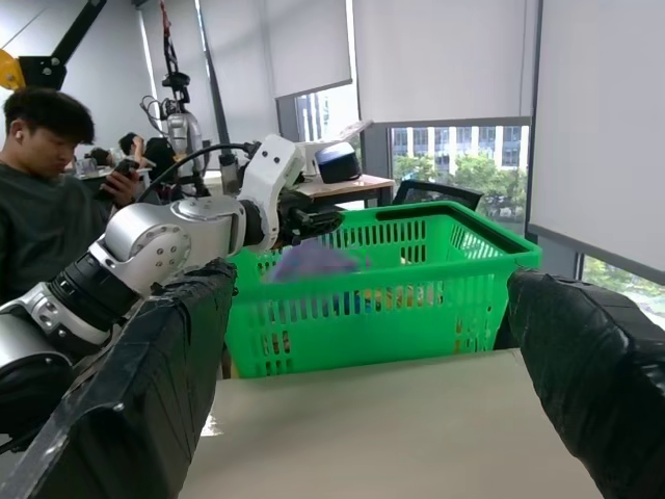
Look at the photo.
Need depth of the spot at (295,331) from the camera. Answer: 44.7cm
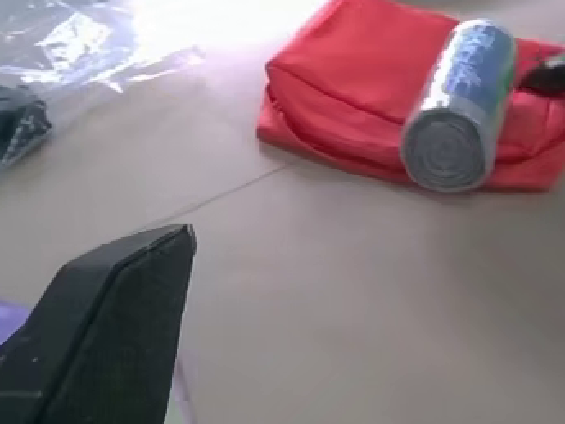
Need depth of the spot at (392,267) from the camera. Answer: 33.3cm
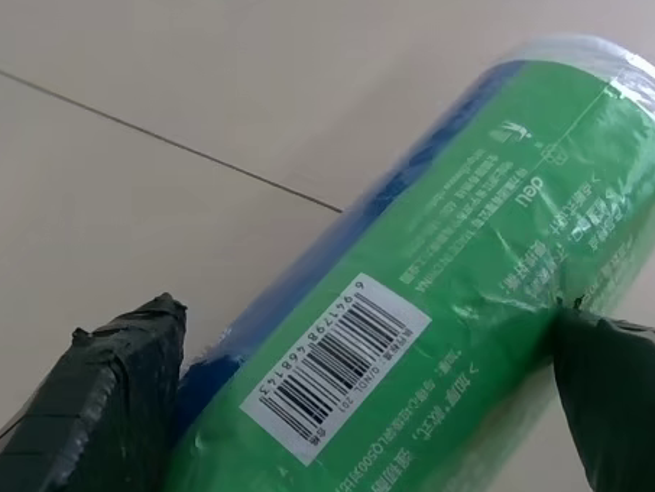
Need depth of the spot at (456,374) from the camera. Answer: 8.8cm
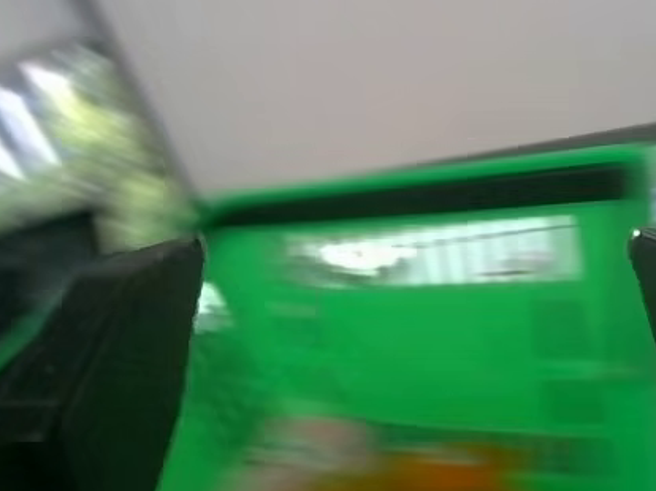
Need depth of the spot at (404,233) from the camera. Answer: 31.3cm
